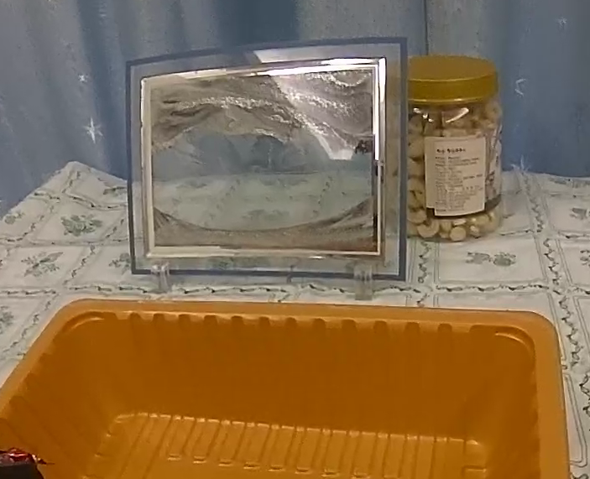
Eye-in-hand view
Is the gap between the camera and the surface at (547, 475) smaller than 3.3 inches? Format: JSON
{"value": false}
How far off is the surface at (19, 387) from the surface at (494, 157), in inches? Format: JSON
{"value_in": 15.0}
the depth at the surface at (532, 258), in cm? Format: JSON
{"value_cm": 45.6}
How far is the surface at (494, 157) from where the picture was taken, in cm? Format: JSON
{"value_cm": 48.3}
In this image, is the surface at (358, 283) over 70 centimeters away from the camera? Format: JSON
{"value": false}
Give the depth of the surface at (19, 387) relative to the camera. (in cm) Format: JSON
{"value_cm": 29.5}
